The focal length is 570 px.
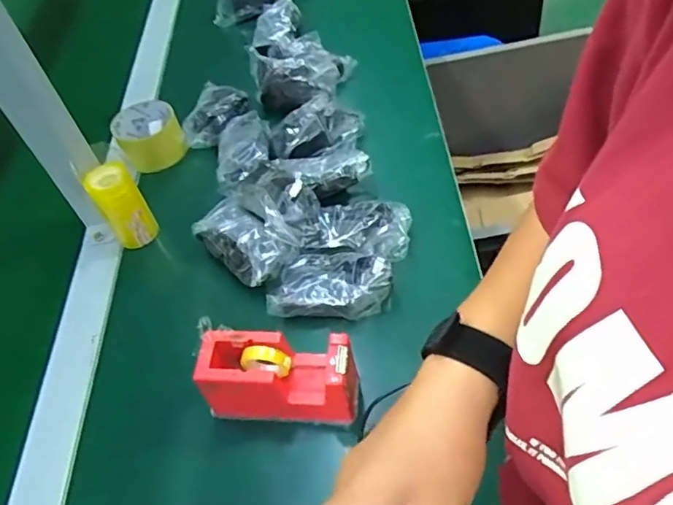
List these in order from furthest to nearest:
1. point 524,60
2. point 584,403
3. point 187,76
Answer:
point 187,76
point 524,60
point 584,403

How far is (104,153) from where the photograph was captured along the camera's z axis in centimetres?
65.7

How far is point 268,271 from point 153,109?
0.338 metres

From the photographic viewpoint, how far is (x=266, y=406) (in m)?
0.508

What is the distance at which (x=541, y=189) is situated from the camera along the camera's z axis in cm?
33.3

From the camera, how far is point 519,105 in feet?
3.512

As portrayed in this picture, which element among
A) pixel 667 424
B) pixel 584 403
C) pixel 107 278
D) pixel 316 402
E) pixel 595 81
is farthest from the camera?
pixel 107 278

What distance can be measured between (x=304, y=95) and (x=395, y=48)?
2.215 ft

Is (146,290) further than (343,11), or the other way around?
(343,11)

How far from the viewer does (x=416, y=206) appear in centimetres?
63.3

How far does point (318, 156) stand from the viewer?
69.8cm

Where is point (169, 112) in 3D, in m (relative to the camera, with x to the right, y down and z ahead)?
(-0.223, -0.188, 0.762)

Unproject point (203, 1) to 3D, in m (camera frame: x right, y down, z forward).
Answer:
(-0.226, -0.426, 0.968)

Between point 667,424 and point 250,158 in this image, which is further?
point 250,158

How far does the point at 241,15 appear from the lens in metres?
0.976

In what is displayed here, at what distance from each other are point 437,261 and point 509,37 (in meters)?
1.368

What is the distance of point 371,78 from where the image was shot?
4.483 ft

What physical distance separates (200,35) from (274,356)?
2.469 feet

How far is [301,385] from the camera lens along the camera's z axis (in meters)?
0.501

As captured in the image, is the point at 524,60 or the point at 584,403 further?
the point at 524,60

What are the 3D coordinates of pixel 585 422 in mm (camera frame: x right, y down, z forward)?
(92, 62, 209)

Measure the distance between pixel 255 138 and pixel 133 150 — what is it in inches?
6.45

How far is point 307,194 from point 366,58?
2.715 ft
